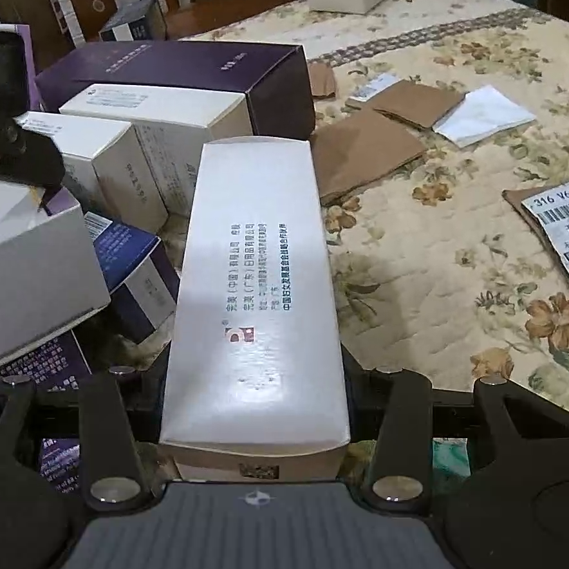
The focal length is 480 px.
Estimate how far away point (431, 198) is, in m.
0.225
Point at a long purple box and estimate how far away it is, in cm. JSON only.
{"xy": [270, 73], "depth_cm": 22.4}
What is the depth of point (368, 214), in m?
0.226
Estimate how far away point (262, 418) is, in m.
0.088
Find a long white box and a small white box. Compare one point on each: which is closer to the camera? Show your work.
Long white box: at (109, 177), depth ≈ 21.0 cm
Small white box: at (255, 396), depth ≈ 9.2 cm
Depths: 9.2 < 21.0
Closer: small white box
